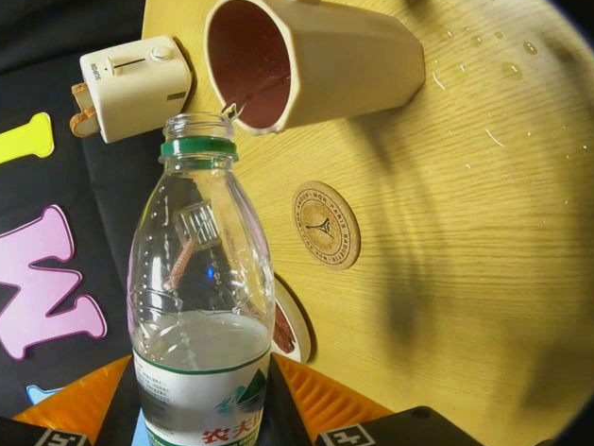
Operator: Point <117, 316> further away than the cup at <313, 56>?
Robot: Yes.
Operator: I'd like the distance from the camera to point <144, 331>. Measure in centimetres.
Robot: About 9.3 centimetres.
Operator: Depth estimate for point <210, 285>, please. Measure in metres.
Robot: About 0.097 metres.
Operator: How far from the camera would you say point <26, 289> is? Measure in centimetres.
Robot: About 46.4 centimetres.
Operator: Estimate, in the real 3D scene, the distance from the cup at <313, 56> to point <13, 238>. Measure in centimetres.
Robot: About 73.3 centimetres.
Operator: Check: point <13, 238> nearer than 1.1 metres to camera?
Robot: Yes.
